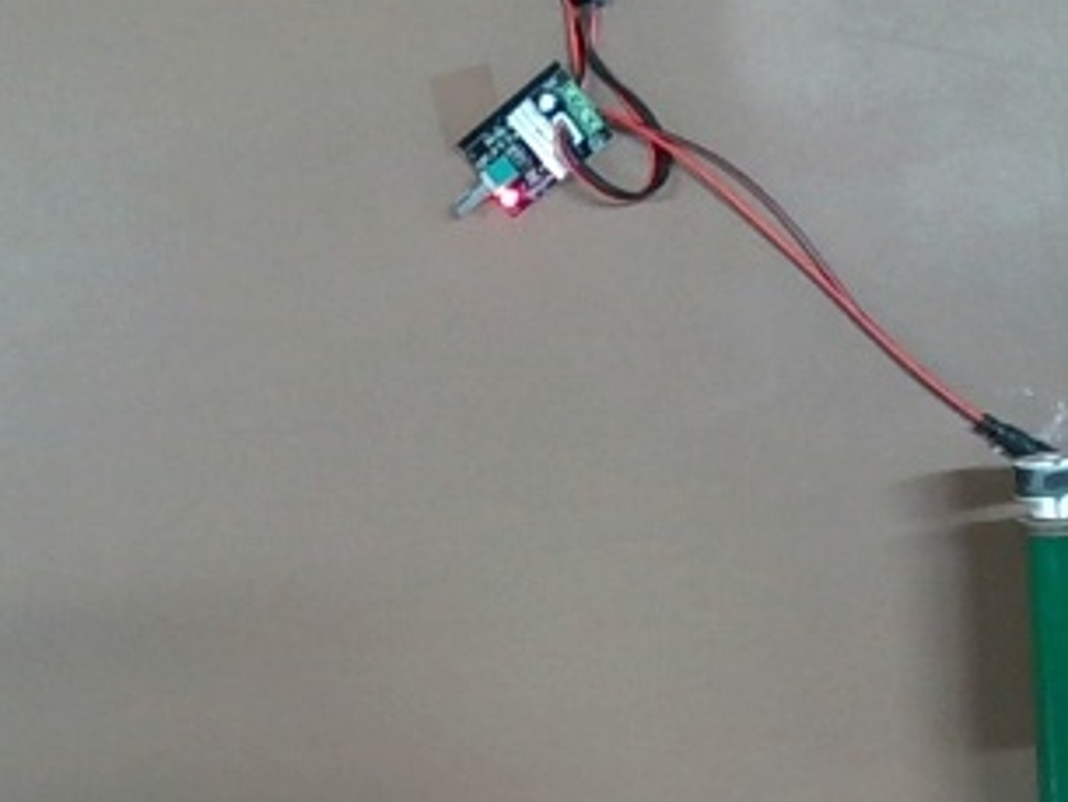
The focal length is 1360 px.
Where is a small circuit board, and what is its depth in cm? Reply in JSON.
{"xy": [526, 148], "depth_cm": 51.0}
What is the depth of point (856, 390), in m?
0.534
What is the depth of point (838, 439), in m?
0.538
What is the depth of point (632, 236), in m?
0.524
